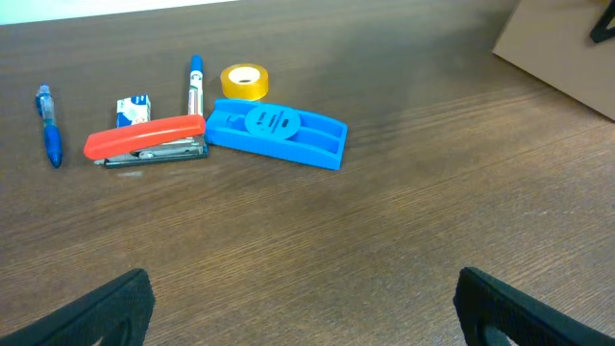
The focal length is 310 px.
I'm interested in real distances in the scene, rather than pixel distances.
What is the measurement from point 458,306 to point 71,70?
0.482 meters

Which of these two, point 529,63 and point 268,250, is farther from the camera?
point 529,63

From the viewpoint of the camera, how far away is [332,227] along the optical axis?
0.857ft

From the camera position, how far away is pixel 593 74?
0.386 meters

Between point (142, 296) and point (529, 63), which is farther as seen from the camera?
point (529, 63)

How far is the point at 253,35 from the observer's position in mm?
478

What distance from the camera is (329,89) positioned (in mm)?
392

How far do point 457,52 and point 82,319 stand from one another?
1.809ft

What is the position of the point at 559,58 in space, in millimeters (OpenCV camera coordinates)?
(334, -154, 410)

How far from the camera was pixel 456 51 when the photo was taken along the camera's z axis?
0.487m

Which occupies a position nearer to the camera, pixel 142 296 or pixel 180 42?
pixel 142 296

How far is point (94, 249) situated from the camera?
23.5 centimetres

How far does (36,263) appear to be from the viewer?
22.5 centimetres

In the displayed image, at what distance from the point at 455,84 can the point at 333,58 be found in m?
0.172

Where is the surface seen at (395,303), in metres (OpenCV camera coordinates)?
(0.062, 0.093, 0.223)

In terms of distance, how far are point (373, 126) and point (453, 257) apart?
16.3 centimetres

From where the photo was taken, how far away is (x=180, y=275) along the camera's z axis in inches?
8.90

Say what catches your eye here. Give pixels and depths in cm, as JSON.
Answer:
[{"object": "container", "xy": [567, 48], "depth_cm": 39.8}]
